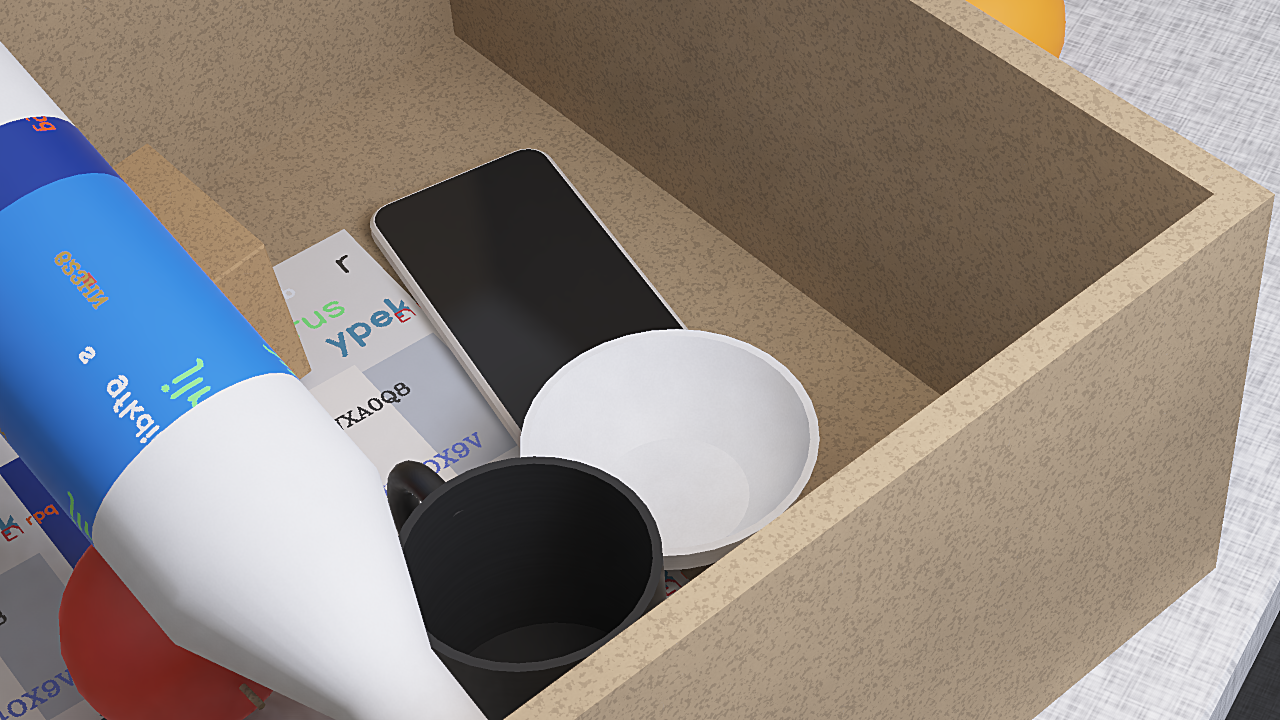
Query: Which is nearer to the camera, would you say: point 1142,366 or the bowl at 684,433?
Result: point 1142,366
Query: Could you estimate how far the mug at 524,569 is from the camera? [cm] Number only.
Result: 84.7
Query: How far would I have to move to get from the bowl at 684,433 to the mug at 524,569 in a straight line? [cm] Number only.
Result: 9.4
